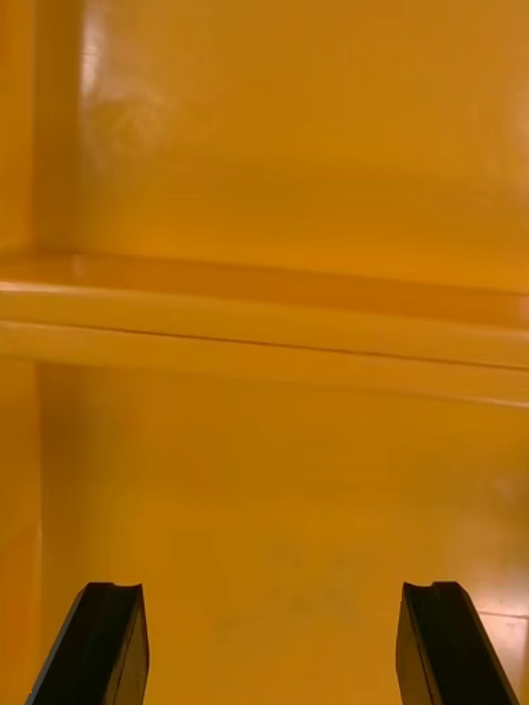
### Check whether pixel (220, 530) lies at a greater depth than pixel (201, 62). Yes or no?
yes

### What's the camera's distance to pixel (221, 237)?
about 26.6 cm

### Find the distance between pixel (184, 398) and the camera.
about 28.7 cm

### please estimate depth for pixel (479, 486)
about 29.4 cm

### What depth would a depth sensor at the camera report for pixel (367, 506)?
about 29.9 cm

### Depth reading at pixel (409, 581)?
about 30.7 cm

